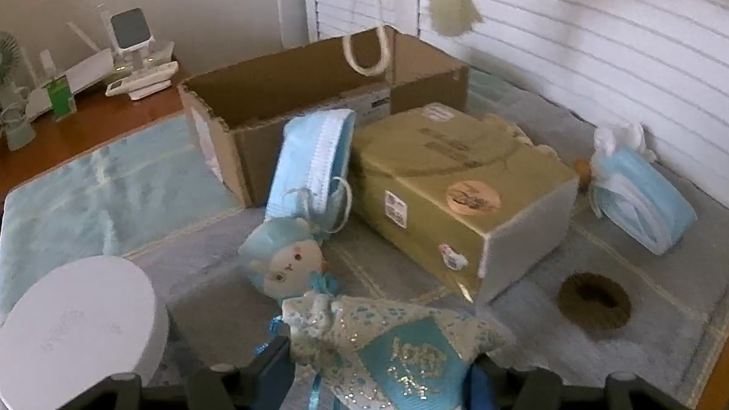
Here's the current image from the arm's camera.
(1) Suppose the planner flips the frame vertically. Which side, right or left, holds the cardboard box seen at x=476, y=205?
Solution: right
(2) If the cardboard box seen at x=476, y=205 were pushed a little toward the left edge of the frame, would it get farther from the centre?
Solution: no
